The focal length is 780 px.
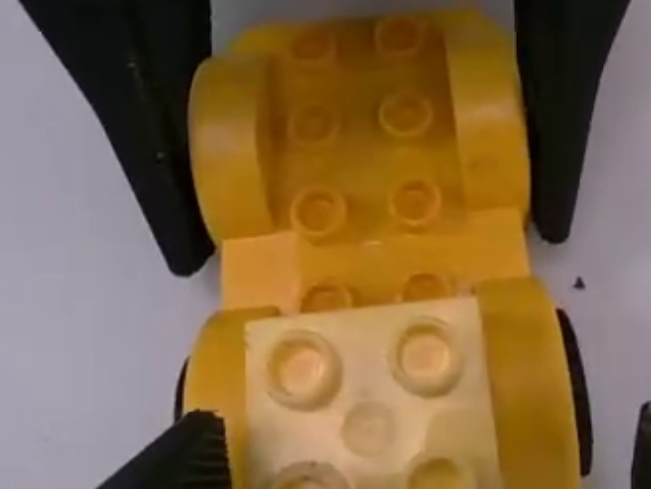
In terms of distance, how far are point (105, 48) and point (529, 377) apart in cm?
7.7

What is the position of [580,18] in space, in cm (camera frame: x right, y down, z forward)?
(3.7, -3.3, 10.7)

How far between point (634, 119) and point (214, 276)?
0.294ft

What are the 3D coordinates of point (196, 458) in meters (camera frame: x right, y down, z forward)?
(-0.014, 0.023, 0.089)

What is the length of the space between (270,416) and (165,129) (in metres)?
0.048

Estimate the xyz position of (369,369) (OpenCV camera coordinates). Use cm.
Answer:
(0.6, 1.6, 10.5)

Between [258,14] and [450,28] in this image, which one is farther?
[258,14]

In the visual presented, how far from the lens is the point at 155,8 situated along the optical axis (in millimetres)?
122

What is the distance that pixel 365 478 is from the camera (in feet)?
0.339

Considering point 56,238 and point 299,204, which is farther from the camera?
point 56,238

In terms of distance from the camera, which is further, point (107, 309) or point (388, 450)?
point (107, 309)

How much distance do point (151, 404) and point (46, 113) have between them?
69 mm

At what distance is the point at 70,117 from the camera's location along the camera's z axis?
174 millimetres

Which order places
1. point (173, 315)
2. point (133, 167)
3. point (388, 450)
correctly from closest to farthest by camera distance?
point (388, 450) → point (133, 167) → point (173, 315)

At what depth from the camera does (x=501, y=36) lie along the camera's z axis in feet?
0.418

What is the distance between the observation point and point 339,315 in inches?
4.20

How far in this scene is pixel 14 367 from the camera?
6.25 inches

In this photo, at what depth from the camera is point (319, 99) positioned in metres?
0.136

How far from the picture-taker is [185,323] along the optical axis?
15.5cm

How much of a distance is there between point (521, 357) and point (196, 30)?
82 mm

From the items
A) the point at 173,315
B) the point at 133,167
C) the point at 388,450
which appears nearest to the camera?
the point at 388,450

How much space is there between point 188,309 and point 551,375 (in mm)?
75

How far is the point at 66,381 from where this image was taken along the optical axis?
15.6 centimetres
